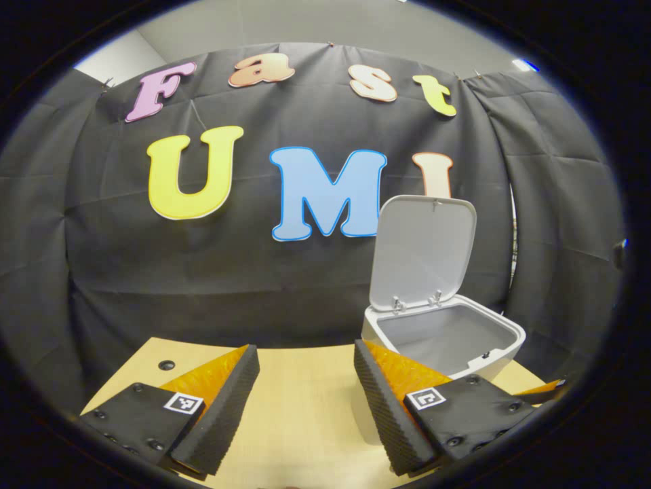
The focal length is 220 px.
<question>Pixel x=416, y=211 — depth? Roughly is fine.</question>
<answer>34 cm.</answer>
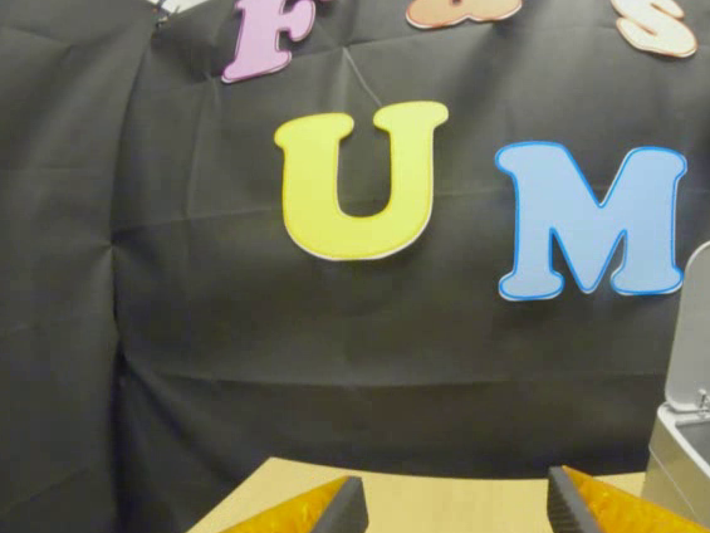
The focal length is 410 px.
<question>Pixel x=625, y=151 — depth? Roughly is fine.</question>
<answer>68 cm.</answer>
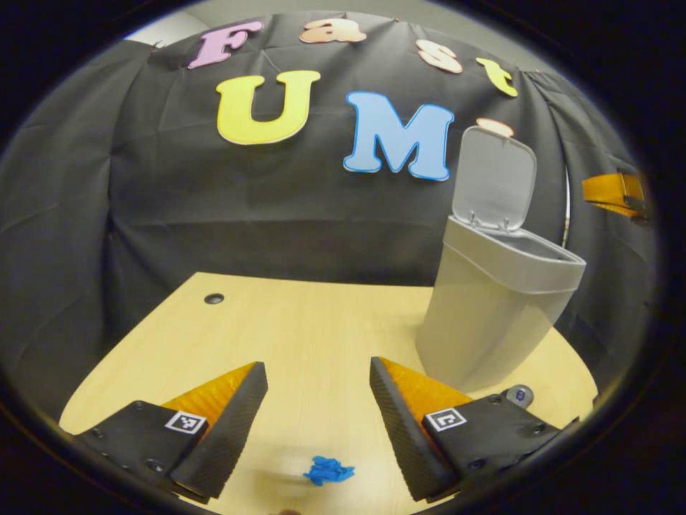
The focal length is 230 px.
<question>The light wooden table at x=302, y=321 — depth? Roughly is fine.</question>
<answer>52 cm.</answer>
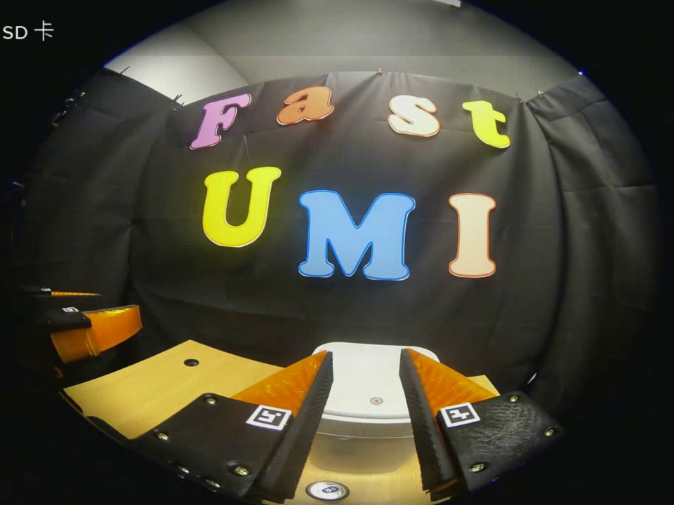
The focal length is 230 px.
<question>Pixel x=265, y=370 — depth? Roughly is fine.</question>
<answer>57 cm.</answer>
